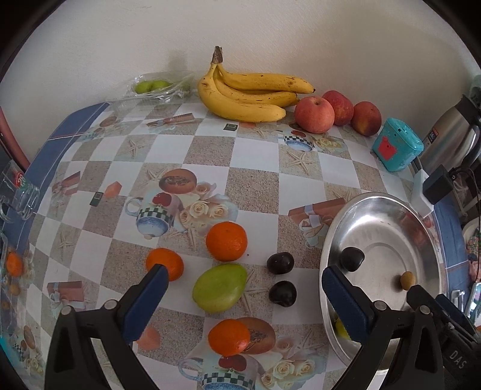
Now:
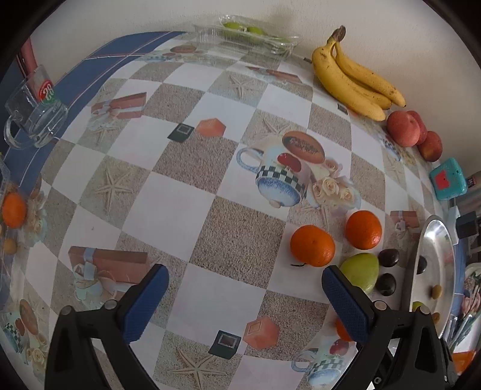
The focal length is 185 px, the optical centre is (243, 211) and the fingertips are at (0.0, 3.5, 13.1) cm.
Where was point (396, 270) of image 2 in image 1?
[305, 274]
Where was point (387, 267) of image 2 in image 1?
[281, 274]
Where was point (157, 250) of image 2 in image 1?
[85, 278]
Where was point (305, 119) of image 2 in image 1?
[183, 155]
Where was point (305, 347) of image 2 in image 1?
[187, 355]
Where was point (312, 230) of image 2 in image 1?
[158, 252]
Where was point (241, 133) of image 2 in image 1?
[130, 187]
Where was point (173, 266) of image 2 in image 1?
[93, 288]
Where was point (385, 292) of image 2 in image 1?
[281, 303]
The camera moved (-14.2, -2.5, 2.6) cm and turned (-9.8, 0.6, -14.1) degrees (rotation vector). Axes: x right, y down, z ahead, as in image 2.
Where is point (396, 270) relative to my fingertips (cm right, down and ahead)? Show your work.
In image 1: (305, 274)
Lens distortion: too large to triangulate
Estimated depth ≈ 16.8 cm
Right of the camera ≈ 19.7 cm
Down from the camera ≈ 7.6 cm
From the fingertips = (right, down, depth) − fingertips = (19.7, 7.6, 16.8) − (0.0, 3.5, 13.1) = (19.7, 4.1, 3.7) cm
Would closing now pinch that exact spot? no
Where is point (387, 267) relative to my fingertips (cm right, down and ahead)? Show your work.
In image 1: (281, 274)
Lens distortion: too large to triangulate
Estimated depth ≈ 15.5 cm
Right of the camera ≈ 16.2 cm
Down from the camera ≈ 6.3 cm
From the fingertips = (right, down, depth) − fingertips = (16.2, 6.3, 15.5) − (0.0, 3.5, 13.1) = (16.2, 2.8, 2.4) cm
Would closing now pinch that exact spot? no
